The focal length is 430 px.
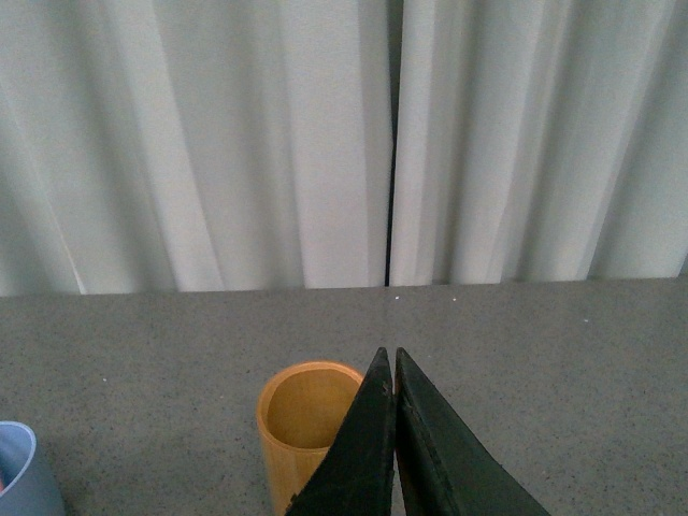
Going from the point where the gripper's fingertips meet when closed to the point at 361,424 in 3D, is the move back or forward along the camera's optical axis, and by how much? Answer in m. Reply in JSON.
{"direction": "back", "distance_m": 0.027}

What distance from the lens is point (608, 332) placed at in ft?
1.807

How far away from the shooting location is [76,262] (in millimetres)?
624

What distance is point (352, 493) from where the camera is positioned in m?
0.060

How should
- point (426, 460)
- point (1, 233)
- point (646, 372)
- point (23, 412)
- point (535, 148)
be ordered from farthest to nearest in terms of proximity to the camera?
point (1, 233)
point (535, 148)
point (646, 372)
point (23, 412)
point (426, 460)

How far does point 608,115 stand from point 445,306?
32.4cm

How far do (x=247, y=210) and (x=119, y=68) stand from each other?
0.230 m

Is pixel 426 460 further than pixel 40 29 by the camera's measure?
No

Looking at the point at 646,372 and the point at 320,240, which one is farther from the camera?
the point at 320,240

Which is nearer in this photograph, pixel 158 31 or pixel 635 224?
pixel 158 31

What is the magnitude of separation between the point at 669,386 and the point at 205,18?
0.657m

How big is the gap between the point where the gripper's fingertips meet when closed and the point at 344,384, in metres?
0.229

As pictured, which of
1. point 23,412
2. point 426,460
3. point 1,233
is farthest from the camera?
point 1,233

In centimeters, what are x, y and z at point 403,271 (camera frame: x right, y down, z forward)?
(8.8, 1.2, 64.5)

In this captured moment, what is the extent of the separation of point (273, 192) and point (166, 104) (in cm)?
17.6

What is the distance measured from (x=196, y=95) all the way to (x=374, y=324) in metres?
0.364

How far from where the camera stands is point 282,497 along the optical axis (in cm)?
28.6

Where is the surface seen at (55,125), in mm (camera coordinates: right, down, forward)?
(-357, -171, 522)

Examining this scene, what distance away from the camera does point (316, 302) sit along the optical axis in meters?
0.624

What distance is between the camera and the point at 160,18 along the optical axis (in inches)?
18.13

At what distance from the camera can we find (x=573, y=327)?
563 mm

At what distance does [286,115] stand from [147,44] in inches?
6.83

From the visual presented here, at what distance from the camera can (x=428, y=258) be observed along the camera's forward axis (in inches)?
25.30

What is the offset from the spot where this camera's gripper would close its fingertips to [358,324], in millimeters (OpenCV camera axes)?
(10, 59, 477)

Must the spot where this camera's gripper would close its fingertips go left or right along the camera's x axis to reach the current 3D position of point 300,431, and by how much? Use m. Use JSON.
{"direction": "left", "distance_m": 0.043}

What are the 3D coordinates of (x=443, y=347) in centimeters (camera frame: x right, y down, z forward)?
(12.3, 10.5, 53.2)

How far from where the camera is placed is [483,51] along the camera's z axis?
512 mm
